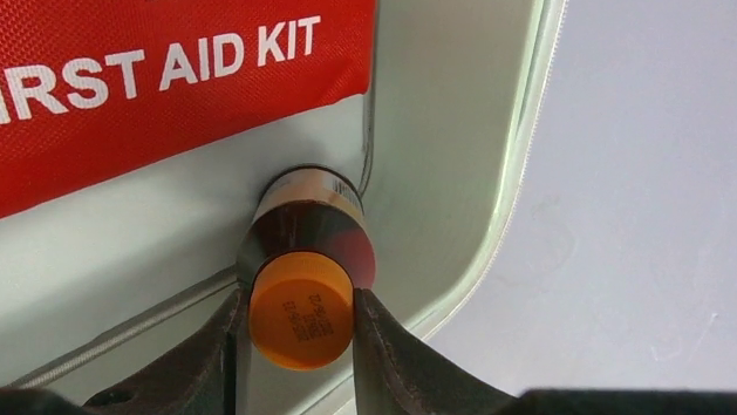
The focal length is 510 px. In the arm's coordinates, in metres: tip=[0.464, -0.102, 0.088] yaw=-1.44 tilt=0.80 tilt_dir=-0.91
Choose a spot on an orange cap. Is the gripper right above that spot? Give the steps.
Orange cap: pixel (302, 286)
Where the gripper would land: (182, 216)
Offset right in the picture ≈ -0.013 m, ignoring height (the point only appears right of the landing spot because of the viewpoint)
Offset up in the picture ≈ 0.018 m, ignoring height (the point only appears below the landing spot because of the viewpoint)
Picture right, in the arm's axes = (cos(yaw), sin(yaw)) = (cos(-1.44), sin(-1.44)) = (0.130, -0.991)
Picture up, in the arm's axes = (-sin(yaw), cos(yaw)) = (0.991, 0.130)
Move = offset right × picture right + offset up × picture up = -0.013 × (0.130, -0.991) + 0.018 × (0.991, 0.130) = (0.016, 0.015) m
Target = tip + move = (0.464, -0.102) + (0.016, 0.015) = (0.480, -0.087) m
Length of the move = √(0.016² + 0.015²) = 0.022 m
Lined up (within 0.02 m)? 0.022 ≥ 0.02, so no
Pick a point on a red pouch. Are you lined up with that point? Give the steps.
Red pouch: pixel (13, 75)
Where the gripper would land: (182, 216)
Offset right in the picture ≈ -0.049 m
Offset up in the picture ≈ 0.063 m
Picture right, in the arm's axes = (cos(yaw), sin(yaw)) = (cos(-1.44), sin(-1.44)) = (0.130, -0.991)
Picture up, in the arm's axes = (-sin(yaw), cos(yaw)) = (0.991, 0.130)
Move = offset right × picture right + offset up × picture up = -0.049 × (0.130, -0.991) + 0.063 × (0.991, 0.130) = (0.056, 0.057) m
Target = tip + move = (0.464, -0.102) + (0.056, 0.057) = (0.520, -0.045) m
Length of the move = √(0.056² + 0.057²) = 0.080 m
Lined up (within 0.02 m)? 0.080 ≥ 0.02, so no
